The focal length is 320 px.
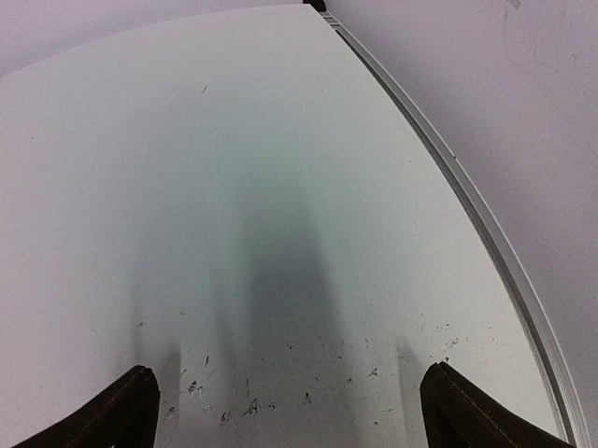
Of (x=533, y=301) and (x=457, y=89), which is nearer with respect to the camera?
(x=533, y=301)

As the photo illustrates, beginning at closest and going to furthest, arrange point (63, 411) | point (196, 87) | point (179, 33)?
point (63, 411), point (196, 87), point (179, 33)

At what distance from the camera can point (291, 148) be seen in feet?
0.648

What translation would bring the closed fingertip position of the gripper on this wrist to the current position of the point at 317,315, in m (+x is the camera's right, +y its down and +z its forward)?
(0.012, -0.012, 0.044)

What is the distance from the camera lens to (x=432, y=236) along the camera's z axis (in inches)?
6.40

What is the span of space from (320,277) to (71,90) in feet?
0.996

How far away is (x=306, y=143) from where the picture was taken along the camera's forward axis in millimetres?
201

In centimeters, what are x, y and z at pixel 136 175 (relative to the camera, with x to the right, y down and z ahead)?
(-9.7, -3.1, 18.3)

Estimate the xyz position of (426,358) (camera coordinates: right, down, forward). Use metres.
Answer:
(0.060, 0.060, 0.126)

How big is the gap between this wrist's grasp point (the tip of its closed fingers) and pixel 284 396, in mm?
30

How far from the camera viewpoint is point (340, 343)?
0.427ft

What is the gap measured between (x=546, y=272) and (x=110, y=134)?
11.75 inches

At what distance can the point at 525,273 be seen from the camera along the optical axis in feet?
0.493

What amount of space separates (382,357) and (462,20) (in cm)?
21.6

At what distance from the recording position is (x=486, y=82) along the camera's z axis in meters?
0.165

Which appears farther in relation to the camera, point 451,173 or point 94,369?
point 451,173

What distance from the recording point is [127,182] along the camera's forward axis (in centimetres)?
18.0

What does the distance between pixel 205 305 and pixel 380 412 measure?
0.293 ft

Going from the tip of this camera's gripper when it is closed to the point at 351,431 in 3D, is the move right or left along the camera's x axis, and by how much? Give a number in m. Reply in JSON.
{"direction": "right", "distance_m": 0.024}

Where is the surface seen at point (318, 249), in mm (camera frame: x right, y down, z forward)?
(13, 12, 157)

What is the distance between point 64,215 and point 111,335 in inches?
3.51

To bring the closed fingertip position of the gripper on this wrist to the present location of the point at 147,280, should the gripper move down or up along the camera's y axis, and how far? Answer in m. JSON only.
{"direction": "up", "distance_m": 0.025}

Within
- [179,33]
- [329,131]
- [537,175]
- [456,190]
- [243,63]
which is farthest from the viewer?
[179,33]

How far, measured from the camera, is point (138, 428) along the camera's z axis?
0.082m

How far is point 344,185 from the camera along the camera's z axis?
18.1cm

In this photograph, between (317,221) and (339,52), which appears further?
(339,52)
